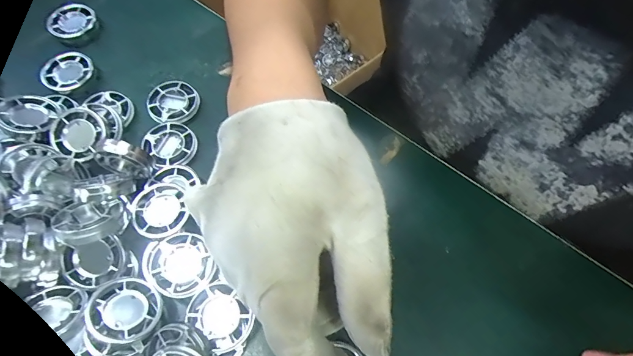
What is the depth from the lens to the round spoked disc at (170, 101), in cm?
30.5
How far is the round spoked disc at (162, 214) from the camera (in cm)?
25.5
